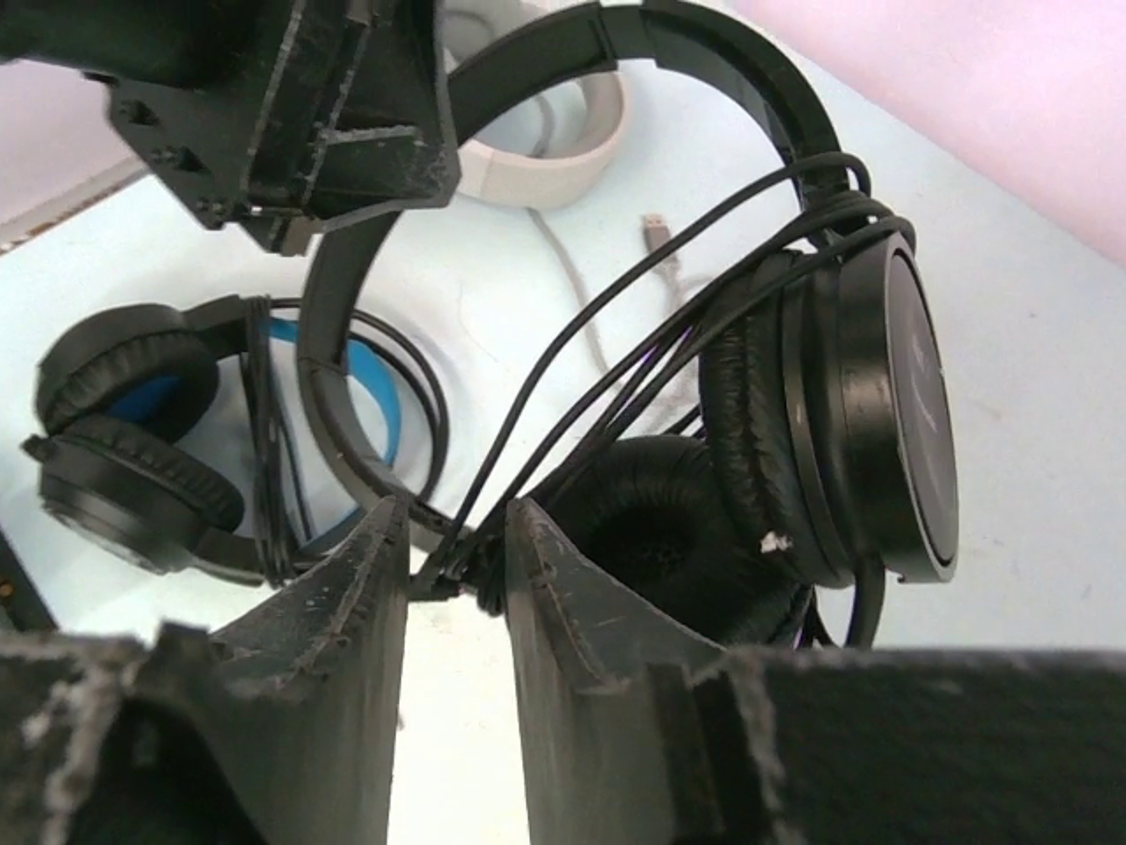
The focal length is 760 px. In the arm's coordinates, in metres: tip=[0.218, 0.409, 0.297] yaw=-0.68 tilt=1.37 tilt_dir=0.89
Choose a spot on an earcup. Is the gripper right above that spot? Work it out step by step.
Earcup: pixel (108, 435)
Where the gripper would land: (465, 710)
Error right in the image ≈ -0.172 m
Error up in the image ≈ 0.112 m
Image right, in the arm's axes = (cos(yaw), sin(yaw)) = (cos(-0.68), sin(-0.68)) = (0.778, -0.629)
Image up, in the arm's axes = (-sin(yaw), cos(yaw)) = (0.629, 0.778)
Move = error right × image right + error up × image up = -0.172 × (0.778, -0.629) + 0.112 × (0.629, 0.778) = (-0.063, 0.195) m
New position = tip + move = (0.218, 0.409) + (-0.063, 0.195) = (0.155, 0.604) m
Distance to move = √((-0.063)² + 0.195²) = 0.205 m
Lined up (within 0.02 m)? 0.205 ≥ 0.02, so no
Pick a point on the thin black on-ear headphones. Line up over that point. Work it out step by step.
Thin black on-ear headphones: pixel (127, 370)
Where the gripper would land: (465, 710)
Error right in the image ≈ -0.171 m
Error up in the image ≈ 0.151 m
Image right, in the arm's axes = (cos(yaw), sin(yaw)) = (cos(-0.68), sin(-0.68)) = (0.778, -0.629)
Image up, in the arm's axes = (-sin(yaw), cos(yaw)) = (0.629, 0.778)
Move = error right × image right + error up × image up = -0.171 × (0.778, -0.629) + 0.151 × (0.629, 0.778) = (-0.038, 0.225) m
New position = tip + move = (0.218, 0.409) + (-0.038, 0.225) = (0.180, 0.634) m
Distance to move = √((-0.038)² + 0.225²) = 0.228 m
Lined up before the move (within 0.02 m)? 0.228 ≥ 0.02, so no
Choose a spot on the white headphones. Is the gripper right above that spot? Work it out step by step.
White headphones: pixel (542, 183)
Where the gripper would land: (465, 710)
Error right in the image ≈ 0.054 m
Error up in the image ≈ 0.328 m
Image right, in the arm's axes = (cos(yaw), sin(yaw)) = (cos(-0.68), sin(-0.68)) = (0.778, -0.629)
Image up, in the arm's axes = (-sin(yaw), cos(yaw)) = (0.629, 0.778)
Move = error right × image right + error up × image up = 0.054 × (0.778, -0.629) + 0.328 × (0.629, 0.778) = (0.248, 0.221) m
New position = tip + move = (0.218, 0.409) + (0.248, 0.221) = (0.466, 0.630) m
Distance to move = √(0.248² + 0.221²) = 0.332 m
Lined up (within 0.02 m)? 0.332 ≥ 0.02, so no
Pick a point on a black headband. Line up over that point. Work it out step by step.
Black headband: pixel (702, 44)
Where the gripper would land: (465, 710)
Error right in the image ≈ 0.058 m
Error up in the image ≈ 0.109 m
Image right, in the arm's axes = (cos(yaw), sin(yaw)) = (cos(-0.68), sin(-0.68)) = (0.778, -0.629)
Image up, in the arm's axes = (-sin(yaw), cos(yaw)) = (0.629, 0.778)
Move = error right × image right + error up × image up = 0.058 × (0.778, -0.629) + 0.109 × (0.629, 0.778) = (0.114, 0.048) m
New position = tip + move = (0.218, 0.409) + (0.114, 0.048) = (0.332, 0.457) m
Distance to move = √(0.114² + 0.048²) = 0.124 m
Lined up before the move (within 0.02 m)? 0.124 ≥ 0.02, so no
